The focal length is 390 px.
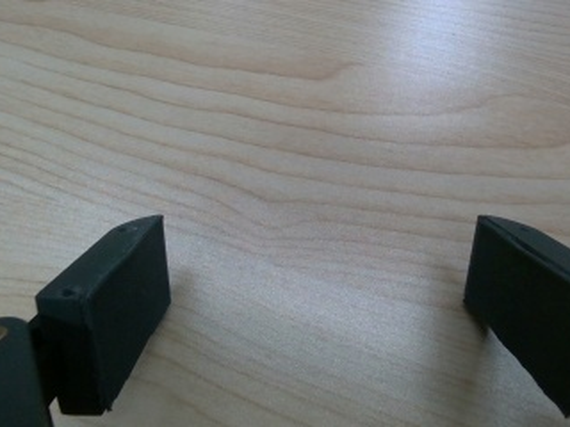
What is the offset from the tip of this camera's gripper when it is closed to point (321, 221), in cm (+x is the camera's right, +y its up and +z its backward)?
(0.2, 0.4, 0.0)

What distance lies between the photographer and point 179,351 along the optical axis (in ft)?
0.31

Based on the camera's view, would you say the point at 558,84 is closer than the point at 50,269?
No

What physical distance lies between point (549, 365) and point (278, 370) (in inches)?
2.19

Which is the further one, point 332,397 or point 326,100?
point 326,100

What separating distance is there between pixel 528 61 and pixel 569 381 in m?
0.13

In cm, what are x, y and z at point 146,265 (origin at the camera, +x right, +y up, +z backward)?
(-2.8, -1.0, -7.7)

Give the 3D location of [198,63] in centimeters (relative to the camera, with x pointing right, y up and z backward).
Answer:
(-3.3, 5.7, -14.6)

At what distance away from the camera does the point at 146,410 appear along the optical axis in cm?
8.9

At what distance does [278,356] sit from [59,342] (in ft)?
0.17

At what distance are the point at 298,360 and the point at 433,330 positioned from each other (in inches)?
1.38

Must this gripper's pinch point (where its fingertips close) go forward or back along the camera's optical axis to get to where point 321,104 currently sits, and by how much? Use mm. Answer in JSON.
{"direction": "forward", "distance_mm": 23}

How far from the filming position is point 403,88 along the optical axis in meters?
0.14

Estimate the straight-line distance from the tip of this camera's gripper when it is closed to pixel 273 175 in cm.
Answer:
2.4

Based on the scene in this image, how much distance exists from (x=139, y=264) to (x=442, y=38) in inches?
5.63

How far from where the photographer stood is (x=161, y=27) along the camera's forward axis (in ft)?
0.51

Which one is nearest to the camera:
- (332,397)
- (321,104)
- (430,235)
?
(332,397)

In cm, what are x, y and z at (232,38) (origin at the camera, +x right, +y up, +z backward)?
(-2.1, 6.9, -15.3)

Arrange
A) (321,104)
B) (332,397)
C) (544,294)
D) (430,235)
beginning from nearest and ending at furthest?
(544,294)
(332,397)
(430,235)
(321,104)

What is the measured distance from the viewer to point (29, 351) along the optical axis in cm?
5.4

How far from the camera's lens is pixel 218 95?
5.42 inches

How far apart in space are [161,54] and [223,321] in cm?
10.6

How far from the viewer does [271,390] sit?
9.1cm

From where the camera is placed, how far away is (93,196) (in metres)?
0.12

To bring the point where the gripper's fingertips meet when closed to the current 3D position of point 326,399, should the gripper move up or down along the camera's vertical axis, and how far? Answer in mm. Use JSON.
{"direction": "down", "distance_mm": 37}

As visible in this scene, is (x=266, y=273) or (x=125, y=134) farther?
(x=125, y=134)

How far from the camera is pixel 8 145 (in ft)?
0.42
